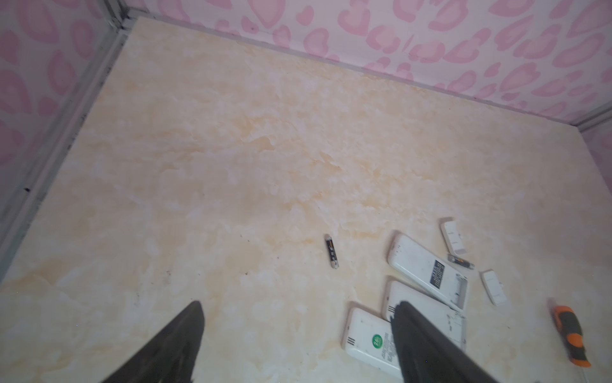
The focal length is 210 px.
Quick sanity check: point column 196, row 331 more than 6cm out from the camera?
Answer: Yes
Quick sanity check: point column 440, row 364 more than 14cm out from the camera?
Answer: No
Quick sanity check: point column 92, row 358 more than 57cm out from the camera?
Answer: No
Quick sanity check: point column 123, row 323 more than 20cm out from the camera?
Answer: Yes
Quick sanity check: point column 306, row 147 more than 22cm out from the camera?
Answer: Yes
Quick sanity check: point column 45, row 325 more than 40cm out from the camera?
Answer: No
